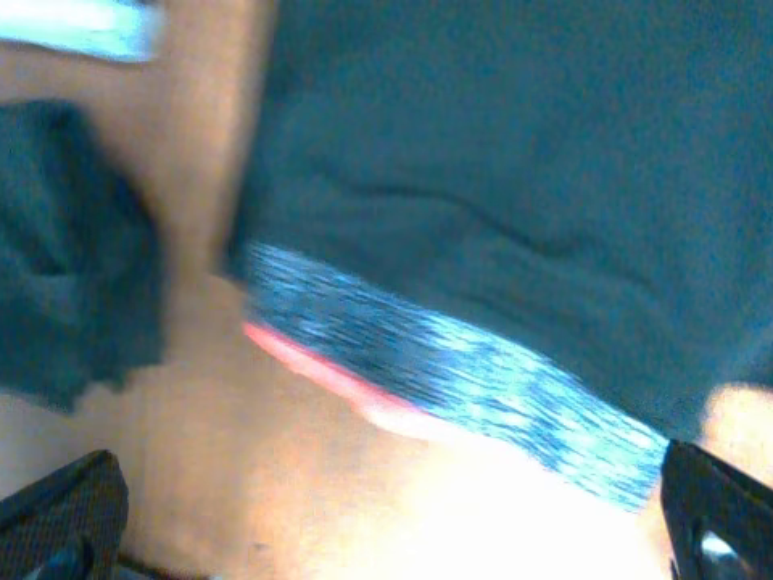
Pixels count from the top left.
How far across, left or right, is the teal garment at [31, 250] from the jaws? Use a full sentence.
To line the gripper up with the teal garment at [31, 250], it needs to move 15.9 cm left.
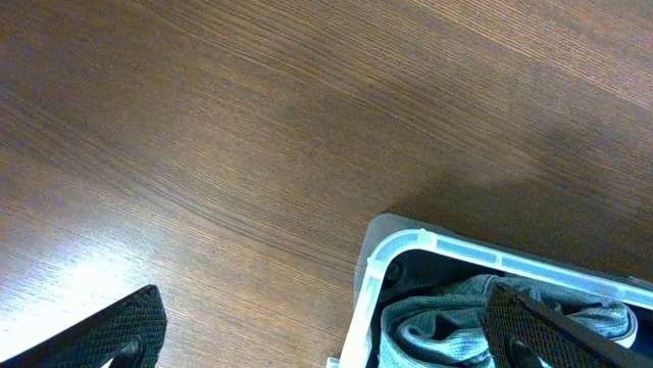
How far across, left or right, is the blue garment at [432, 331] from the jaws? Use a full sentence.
To line the gripper up with the blue garment, it needs to move 6.8 cm right.
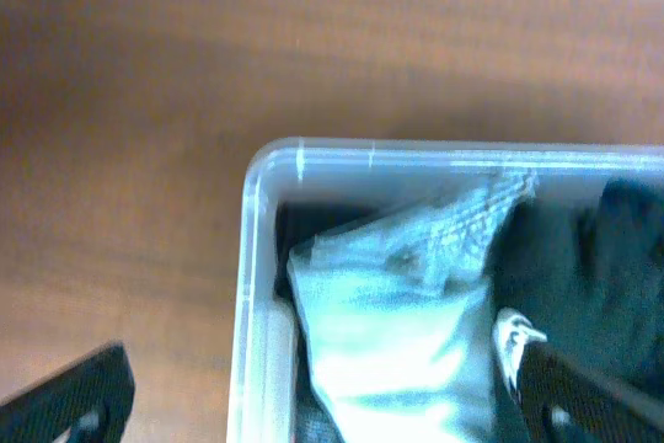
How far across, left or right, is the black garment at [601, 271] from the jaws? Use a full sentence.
To line the gripper up with the black garment at [601, 271], it needs to move 14.4 cm right.
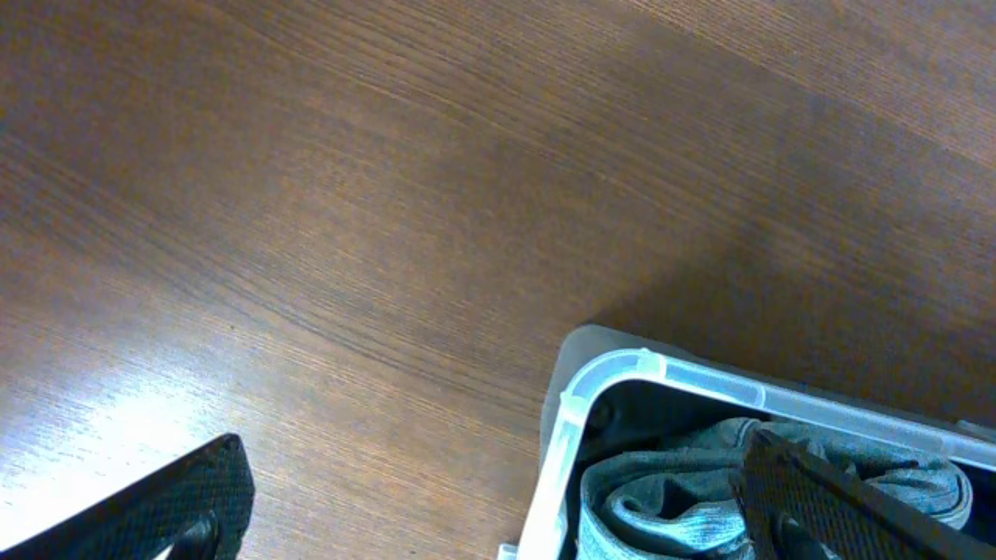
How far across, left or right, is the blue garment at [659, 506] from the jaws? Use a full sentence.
To line the gripper up with the blue garment, it needs to move 6.7 cm right.
